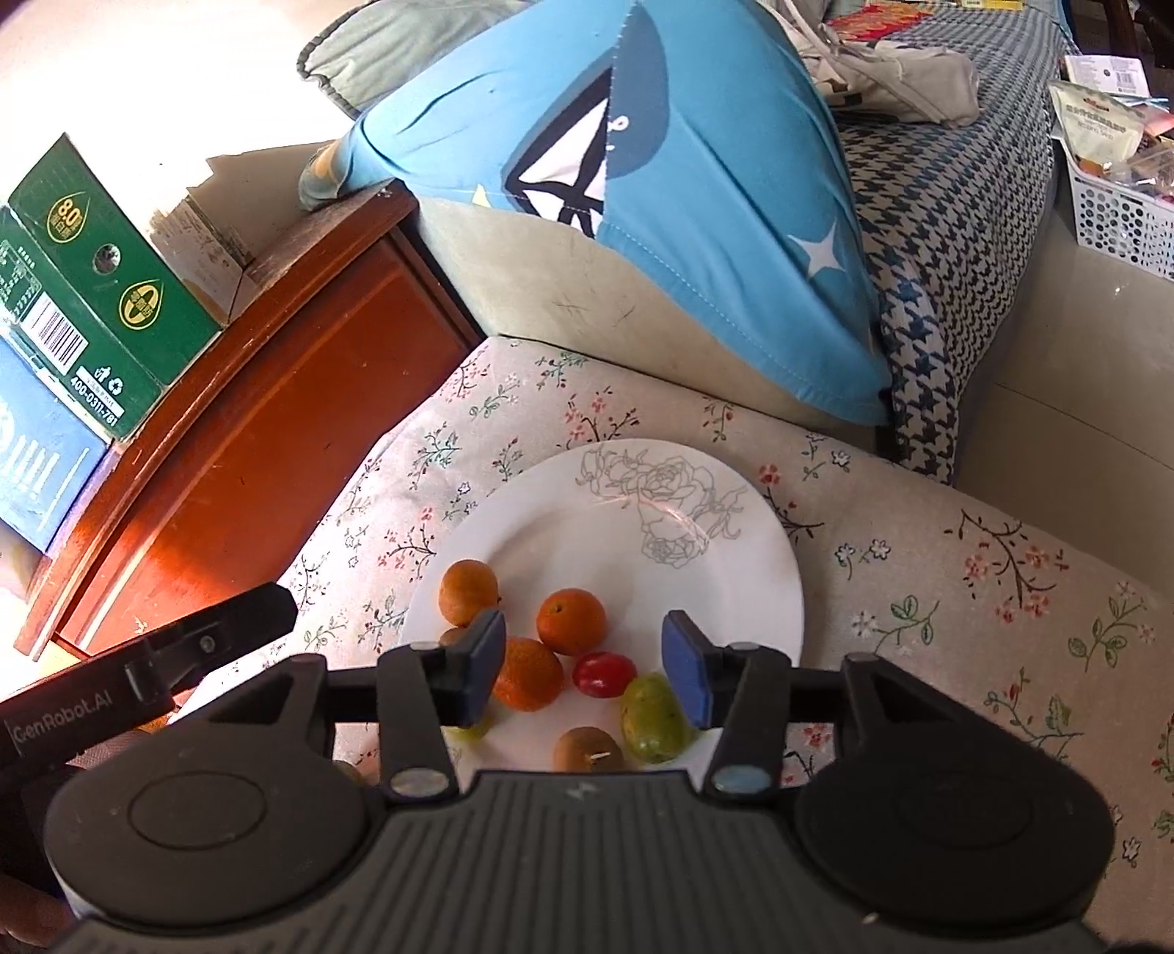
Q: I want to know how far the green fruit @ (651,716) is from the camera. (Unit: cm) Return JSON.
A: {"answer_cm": 18.0}
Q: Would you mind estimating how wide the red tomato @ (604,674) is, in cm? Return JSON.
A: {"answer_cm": 2.6}
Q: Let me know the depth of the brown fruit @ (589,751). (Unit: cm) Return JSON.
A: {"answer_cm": 18.2}
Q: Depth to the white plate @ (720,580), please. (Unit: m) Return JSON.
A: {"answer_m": 0.222}
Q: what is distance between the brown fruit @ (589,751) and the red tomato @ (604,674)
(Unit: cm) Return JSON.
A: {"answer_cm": 3.4}
